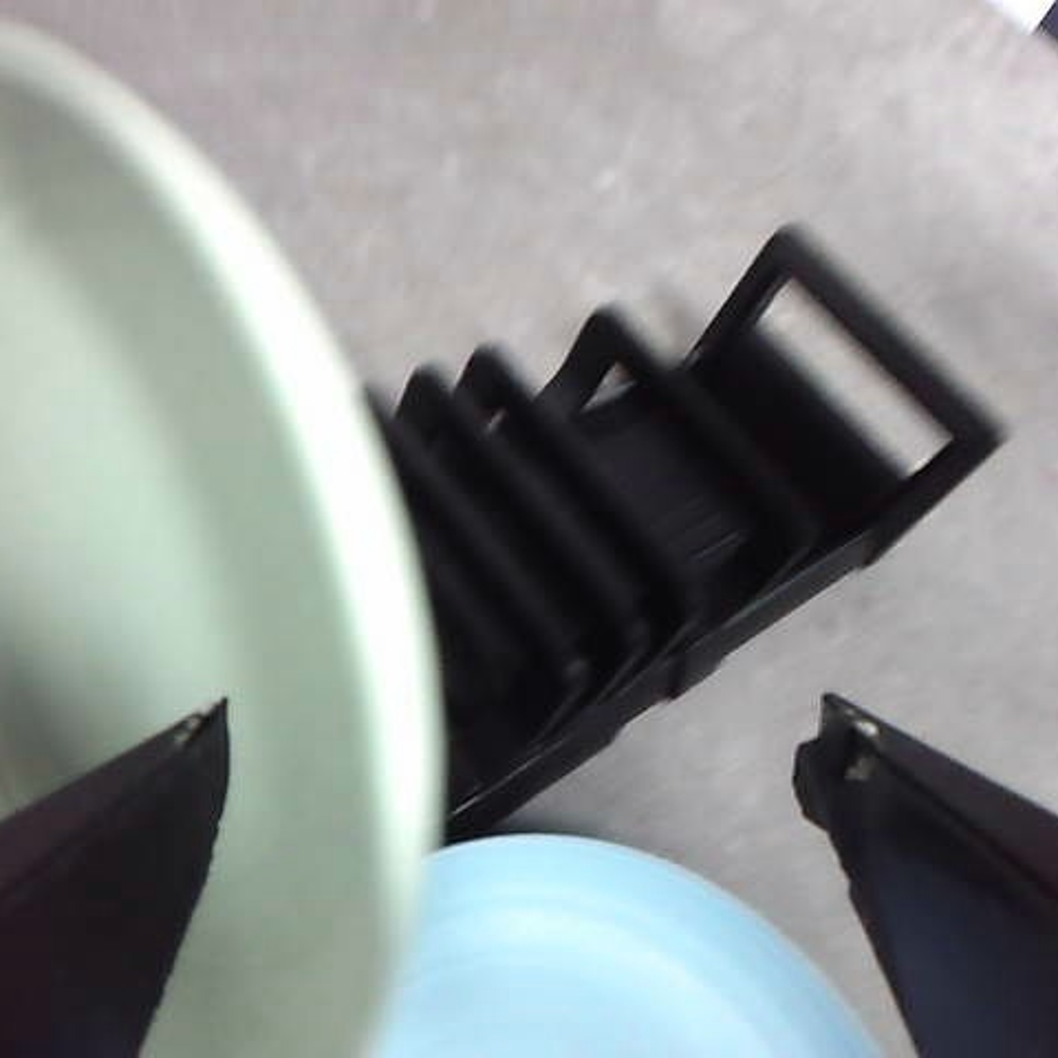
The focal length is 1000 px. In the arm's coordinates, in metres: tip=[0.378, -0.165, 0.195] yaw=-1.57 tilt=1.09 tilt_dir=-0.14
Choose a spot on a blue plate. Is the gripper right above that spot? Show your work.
Blue plate: pixel (560, 946)
Going straight down, the gripper lands: below the image
Offset right in the image ≈ 0.056 m
Offset up in the image ≈ 0.039 m
Image right, in the arm's axes = (cos(yaw), sin(yaw)) = (cos(-1.57), sin(-1.57)) = (0.001, -1.000)
Image up, in the arm's axes = (-sin(yaw), cos(yaw)) = (1.000, 0.001)
Move = offset right * image right + offset up * image up = 0.056 * (0.001, -1.000) + 0.039 * (1.000, 0.001) = (0.039, -0.056) m
Target = tip + move = (0.378, -0.165) + (0.039, -0.056) = (0.417, -0.221) m
Length of the move = sqrt(0.039^2 + (-0.056)^2) = 0.068 m
Lined up (within 0.02 m)? 0.068 >= 0.02, so no
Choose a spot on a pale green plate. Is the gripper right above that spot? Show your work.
Pale green plate: pixel (104, 512)
Going straight down, the gripper lands: below the image
Offset right in the image ≈ -0.072 m
Offset up in the image ≈ 0.077 m
Image right, in the arm's axes = (cos(yaw), sin(yaw)) = (cos(-1.57), sin(-1.57)) = (0.001, -1.000)
Image up, in the arm's axes = (-sin(yaw), cos(yaw)) = (1.000, 0.001)
Move = offset right * image right + offset up * image up = -0.072 * (0.001, -1.000) + 0.077 * (1.000, 0.001) = (0.077, 0.072) m
Target = tip + move = (0.378, -0.165) + (0.077, 0.072) = (0.455, -0.093) m
Length of the move = sqrt(0.077^2 + 0.072^2) = 0.105 m
Lined up (within 0.02 m)? 0.105 >= 0.02, so no
